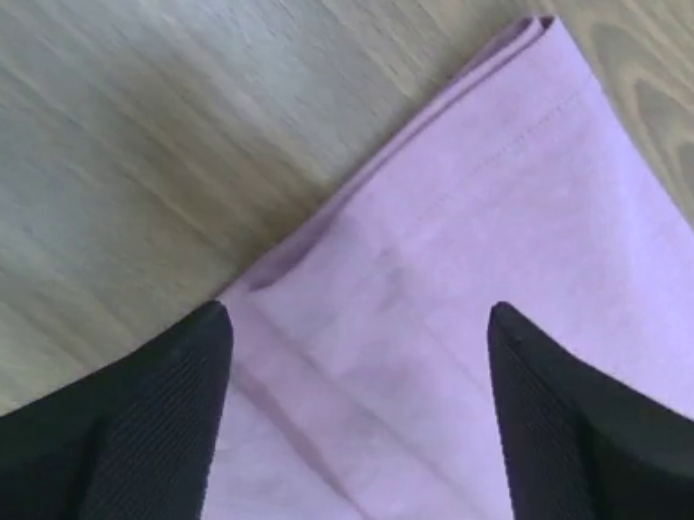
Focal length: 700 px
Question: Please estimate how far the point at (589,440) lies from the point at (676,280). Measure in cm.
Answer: 17.8 cm

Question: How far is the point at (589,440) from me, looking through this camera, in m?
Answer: 0.078 m

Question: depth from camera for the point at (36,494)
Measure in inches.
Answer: 2.8 in

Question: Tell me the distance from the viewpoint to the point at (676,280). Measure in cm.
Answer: 23.3 cm

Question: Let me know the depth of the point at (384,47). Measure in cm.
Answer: 19.2 cm

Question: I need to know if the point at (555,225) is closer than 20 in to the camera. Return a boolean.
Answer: True

